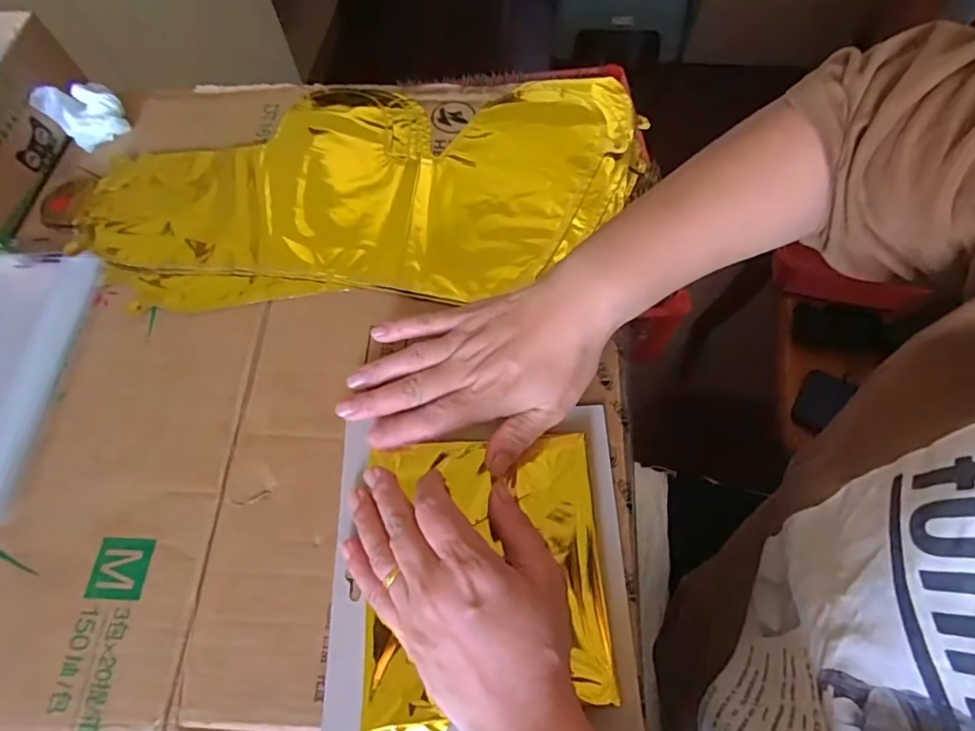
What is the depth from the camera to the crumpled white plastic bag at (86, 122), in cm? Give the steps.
Opposite edges: (46, 85), (112, 141)
Actual size across the line of sight ≈ 7.2 cm
Size in the image = √((112 - 46)² + (141 - 85)²) = 87 px
Focal length ≈ 540 px
Depth = focal length × actual size / size in the image = 540 × 7.2 / 87 = 44.7 cm
